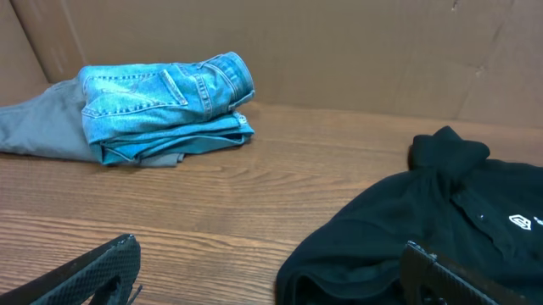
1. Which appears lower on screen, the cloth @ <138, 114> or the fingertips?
The fingertips
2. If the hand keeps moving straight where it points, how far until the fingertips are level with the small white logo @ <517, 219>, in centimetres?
19.7
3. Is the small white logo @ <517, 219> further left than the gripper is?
No
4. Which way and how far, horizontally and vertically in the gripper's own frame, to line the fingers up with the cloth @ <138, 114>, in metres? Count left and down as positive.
[0.177, 0.042]
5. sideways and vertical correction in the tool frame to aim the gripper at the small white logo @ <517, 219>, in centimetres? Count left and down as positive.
[-30.3, 15.0]
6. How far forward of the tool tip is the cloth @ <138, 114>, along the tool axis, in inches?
10.9
